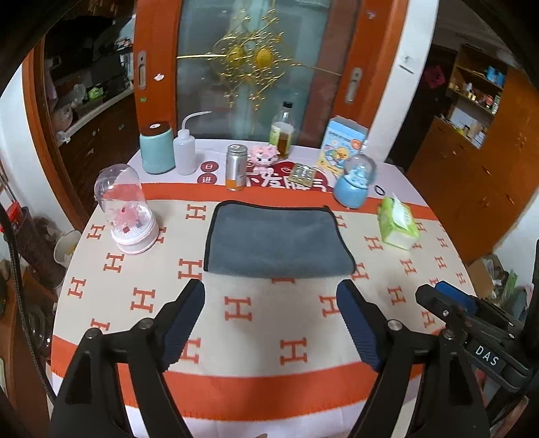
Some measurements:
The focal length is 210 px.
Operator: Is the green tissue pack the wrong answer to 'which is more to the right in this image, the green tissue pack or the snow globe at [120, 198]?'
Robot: No.
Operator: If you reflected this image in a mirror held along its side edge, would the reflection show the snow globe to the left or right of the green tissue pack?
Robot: Right.
